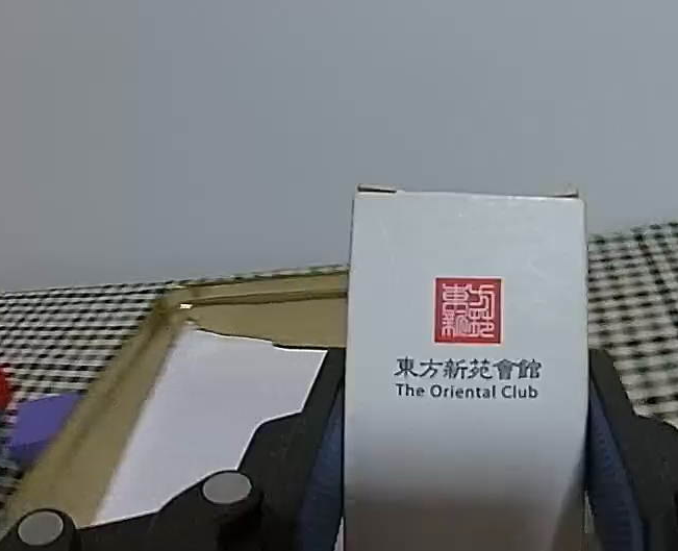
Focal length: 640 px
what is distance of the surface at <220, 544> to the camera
About 7.6 cm.
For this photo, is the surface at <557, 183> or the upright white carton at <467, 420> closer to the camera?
The upright white carton at <467, 420> is nearer.
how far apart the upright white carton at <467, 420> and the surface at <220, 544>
Approximately 4.8 cm.
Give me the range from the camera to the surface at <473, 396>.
Somewhere near 10.5 cm.
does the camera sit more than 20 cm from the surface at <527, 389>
No.
